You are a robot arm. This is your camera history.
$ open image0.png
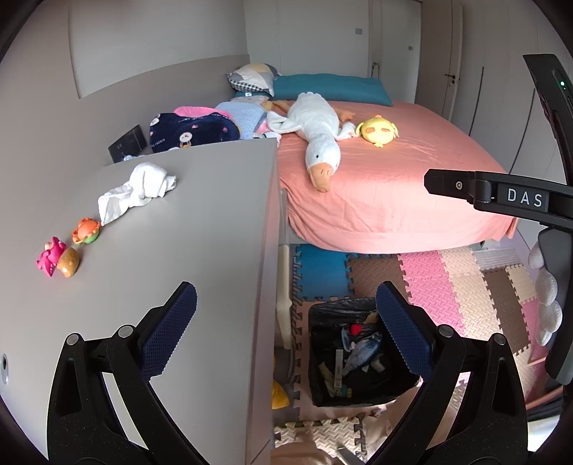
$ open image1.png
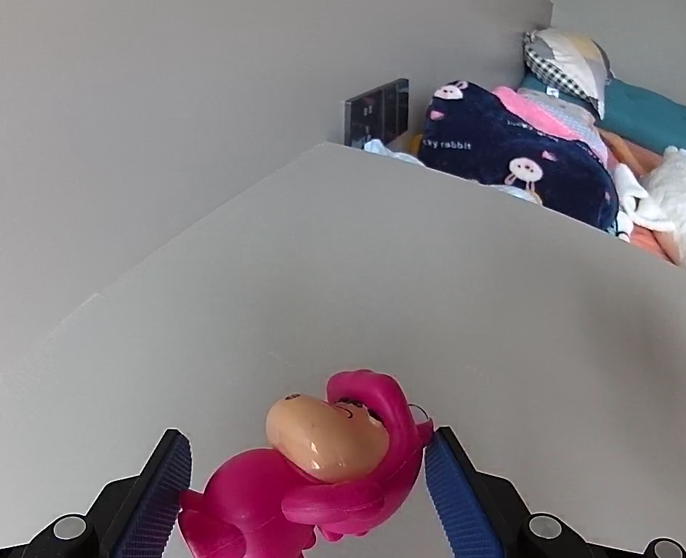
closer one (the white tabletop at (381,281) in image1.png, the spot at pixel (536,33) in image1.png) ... The white tabletop at (381,281) in image1.png.
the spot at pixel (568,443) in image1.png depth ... 209 mm.
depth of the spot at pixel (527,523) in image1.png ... 71 mm.
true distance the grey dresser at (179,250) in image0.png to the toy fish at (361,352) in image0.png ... 778 mm.
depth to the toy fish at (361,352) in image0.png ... 715 mm.
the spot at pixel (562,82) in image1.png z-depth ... 1506 mm.
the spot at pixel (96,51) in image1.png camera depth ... 222 mm.
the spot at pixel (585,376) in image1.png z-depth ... 245 mm.
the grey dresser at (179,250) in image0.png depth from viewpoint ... 225 mm.
